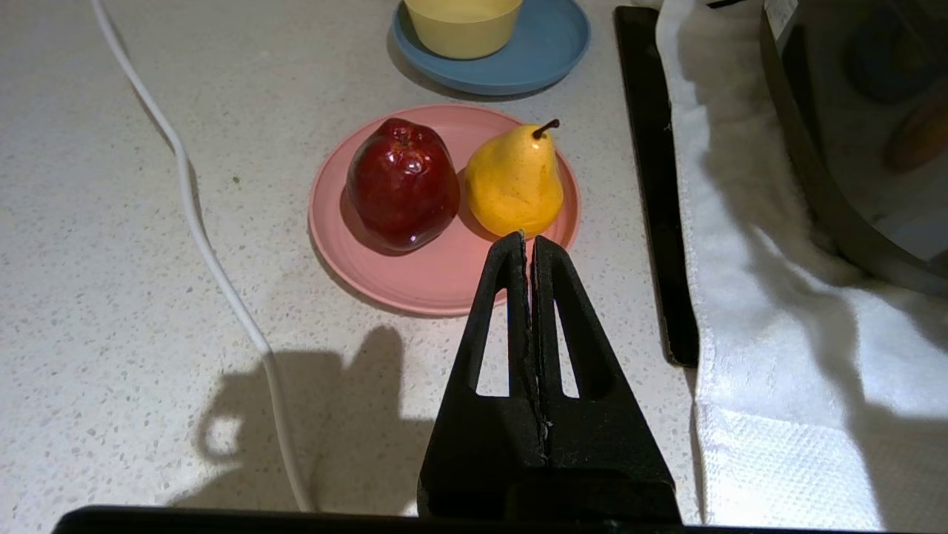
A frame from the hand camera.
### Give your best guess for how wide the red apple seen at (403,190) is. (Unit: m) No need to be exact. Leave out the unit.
0.07

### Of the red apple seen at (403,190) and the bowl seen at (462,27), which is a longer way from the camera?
bowl

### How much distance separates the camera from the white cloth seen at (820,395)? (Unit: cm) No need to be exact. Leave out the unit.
30

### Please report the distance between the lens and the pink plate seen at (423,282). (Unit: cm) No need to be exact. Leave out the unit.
33

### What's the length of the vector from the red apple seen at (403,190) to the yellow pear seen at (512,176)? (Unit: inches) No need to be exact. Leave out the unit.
3

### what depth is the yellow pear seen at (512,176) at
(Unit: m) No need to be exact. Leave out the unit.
0.31

